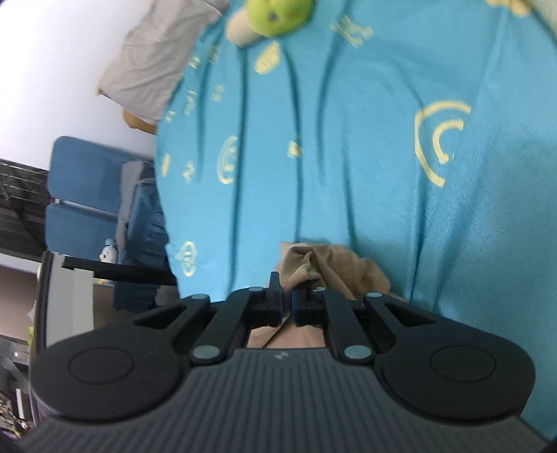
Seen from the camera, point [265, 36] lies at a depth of 381 mm.
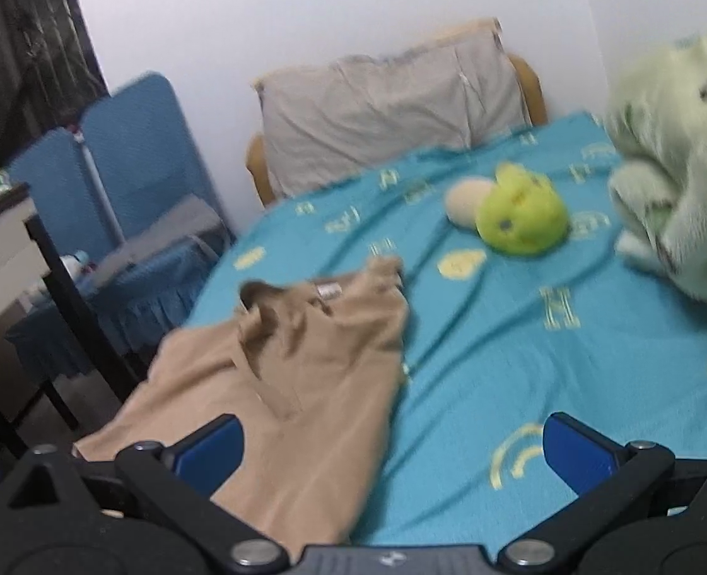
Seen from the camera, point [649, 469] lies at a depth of 71 mm.
